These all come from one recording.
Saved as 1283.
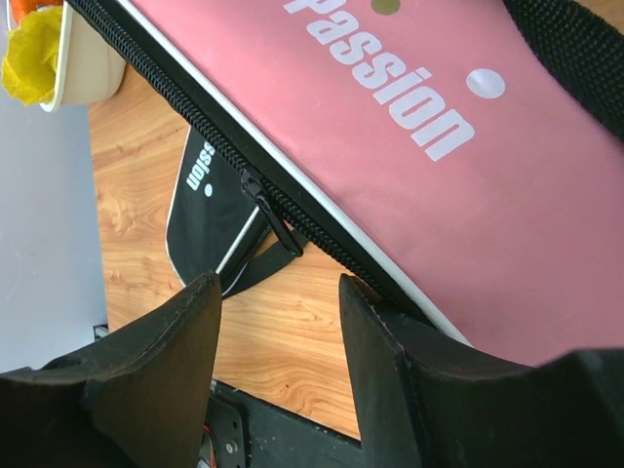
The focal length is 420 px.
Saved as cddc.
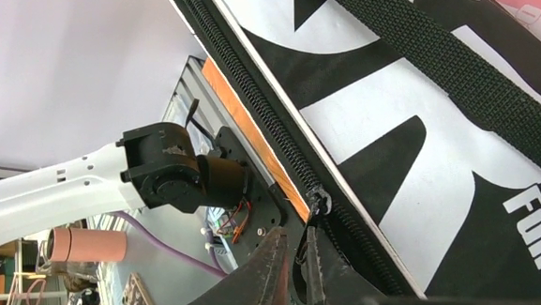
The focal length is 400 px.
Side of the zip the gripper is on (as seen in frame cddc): left
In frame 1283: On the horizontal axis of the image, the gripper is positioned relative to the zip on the right.
